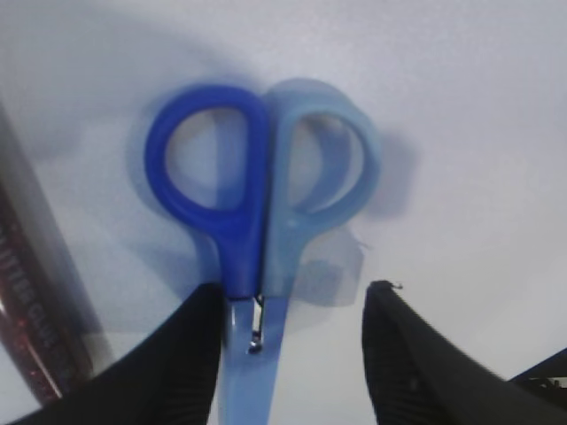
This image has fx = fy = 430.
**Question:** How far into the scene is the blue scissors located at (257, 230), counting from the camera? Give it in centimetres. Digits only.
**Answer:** 10

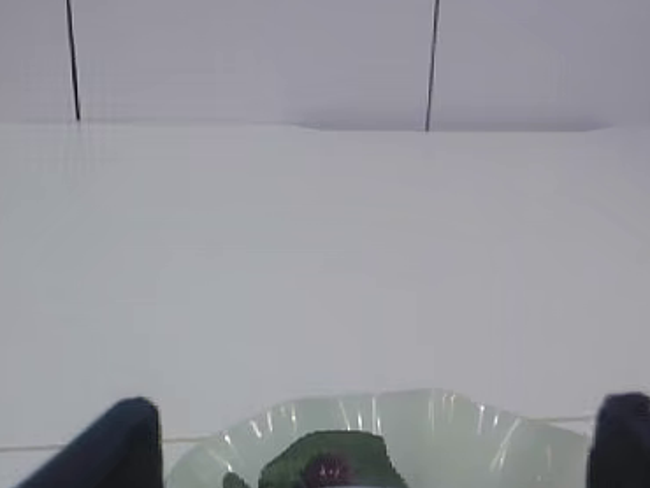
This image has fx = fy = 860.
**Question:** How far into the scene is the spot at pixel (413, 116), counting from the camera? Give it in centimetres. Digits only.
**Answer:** 94

